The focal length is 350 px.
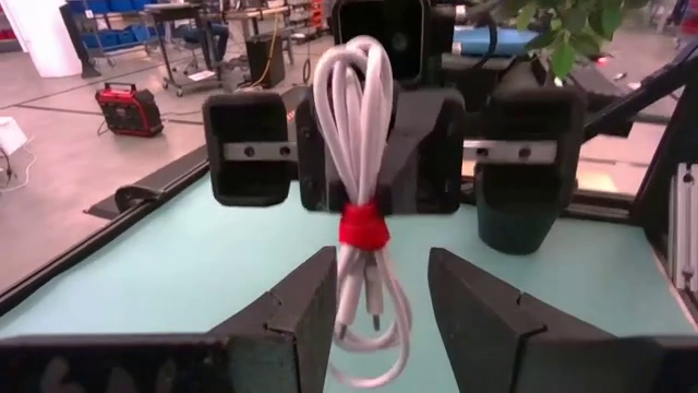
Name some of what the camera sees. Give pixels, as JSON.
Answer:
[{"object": "red tie", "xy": [364, 226]}]

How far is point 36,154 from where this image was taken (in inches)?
121.61

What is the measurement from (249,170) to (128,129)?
3.843 meters

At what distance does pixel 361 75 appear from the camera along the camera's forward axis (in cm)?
11.1

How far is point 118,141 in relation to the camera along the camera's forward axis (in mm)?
3261

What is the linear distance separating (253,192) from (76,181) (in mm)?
3172

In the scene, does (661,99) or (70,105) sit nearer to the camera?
(661,99)

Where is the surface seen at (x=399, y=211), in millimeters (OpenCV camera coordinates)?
(17, 4, 129)

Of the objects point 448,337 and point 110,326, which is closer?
point 448,337

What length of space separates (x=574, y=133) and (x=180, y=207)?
22.60 inches

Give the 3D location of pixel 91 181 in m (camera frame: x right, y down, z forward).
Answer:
(-1.964, -0.137, 2.632)

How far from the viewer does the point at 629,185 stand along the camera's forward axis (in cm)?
55.6

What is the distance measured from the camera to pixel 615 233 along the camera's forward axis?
482 millimetres

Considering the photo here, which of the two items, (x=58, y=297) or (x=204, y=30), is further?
(x=204, y=30)

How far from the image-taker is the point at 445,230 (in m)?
0.502

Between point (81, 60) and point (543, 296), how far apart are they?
6.399 m

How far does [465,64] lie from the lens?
0.785 meters

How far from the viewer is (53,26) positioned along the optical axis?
15.090 ft
